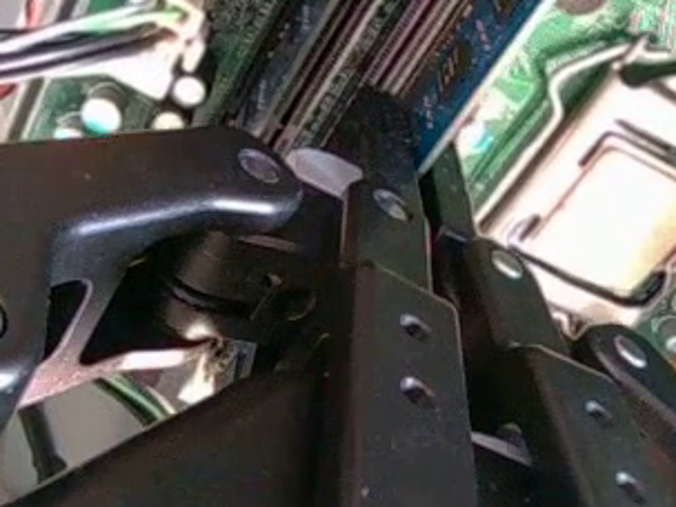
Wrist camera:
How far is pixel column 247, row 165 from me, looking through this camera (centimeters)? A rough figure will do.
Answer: 12 centimetres
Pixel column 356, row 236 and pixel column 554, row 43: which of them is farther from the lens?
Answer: Pixel column 554, row 43
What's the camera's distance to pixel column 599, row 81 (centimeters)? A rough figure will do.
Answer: 17 centimetres
